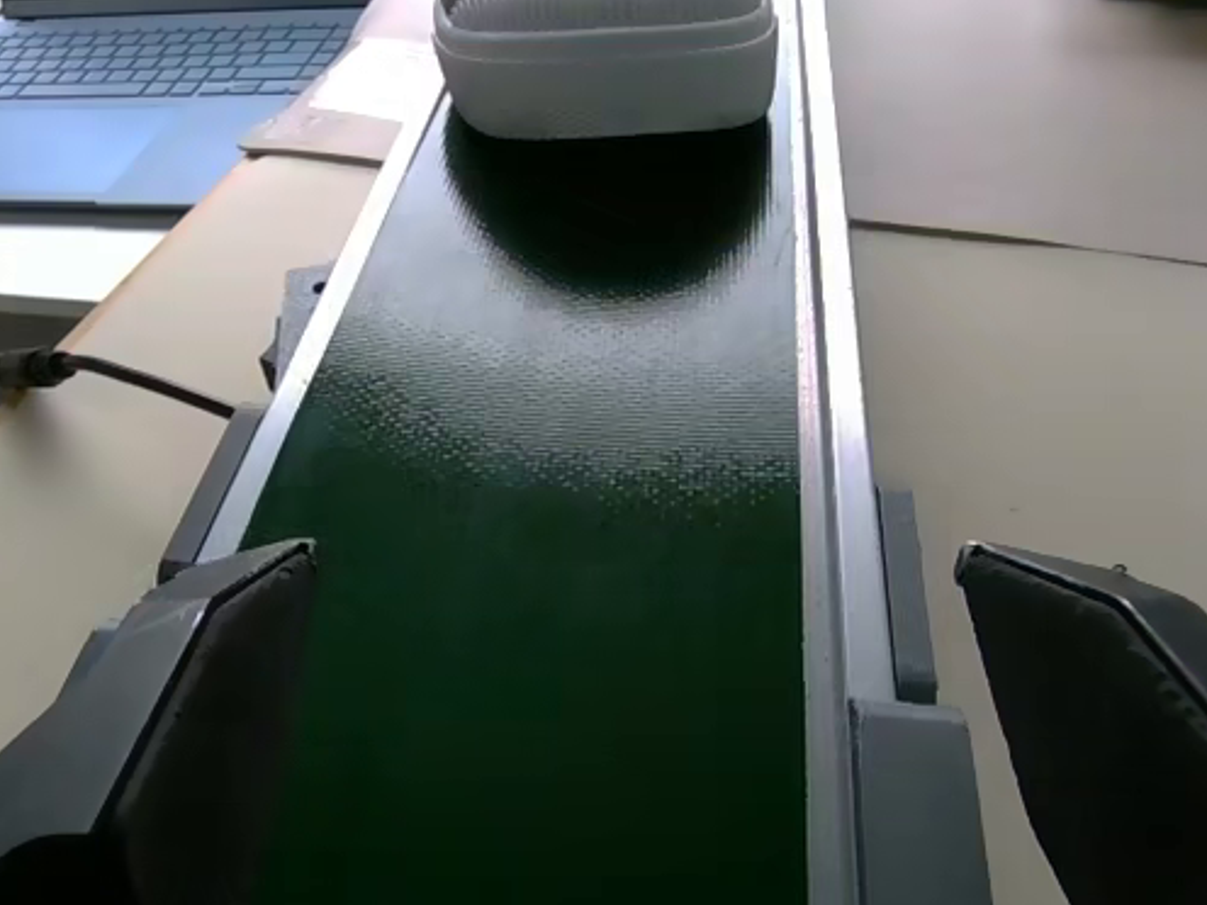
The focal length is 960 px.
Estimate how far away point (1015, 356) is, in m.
0.25
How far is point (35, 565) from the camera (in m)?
0.23
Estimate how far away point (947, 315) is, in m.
0.26
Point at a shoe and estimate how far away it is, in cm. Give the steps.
Pixel: (602, 25)
Opposite edges: (434, 41), (775, 41)
Apparent size = 775 − 434 = 341 px
True size ≈ 7.4 cm
Depth = focal length × true size / apparent size = 960 × 7.4 / 341 = 20.8 cm
